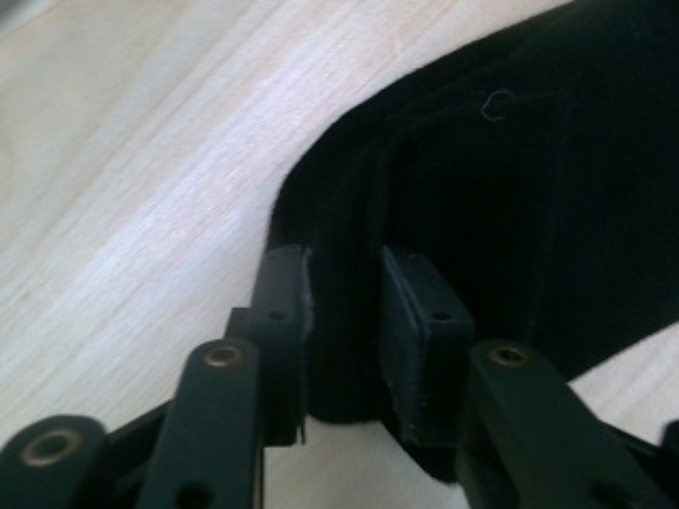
what is distance of the black sock seen at x=535, y=191 to the camera
(in m) No need to be exact. Return JSON.
=> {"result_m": 0.11}
Not the pixel distance, the real one: how far is the black sock seen at x=535, y=191 from the point at x=18, y=281? (in m) No need to be exact. Return JSON.
=> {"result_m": 0.13}
Please tell me the depth of the point at x=18, y=281 as seen from the camera. (in m) No need to be exact. Return JSON.
=> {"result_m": 0.11}
How far off is the point at x=476, y=408 from whoever took this picture? (in m) No need to be exact. Return JSON.
=> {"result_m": 0.07}
distance from camera to the point at x=160, y=287? (in m) No need to be exact. Return JSON.
=> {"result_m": 0.12}
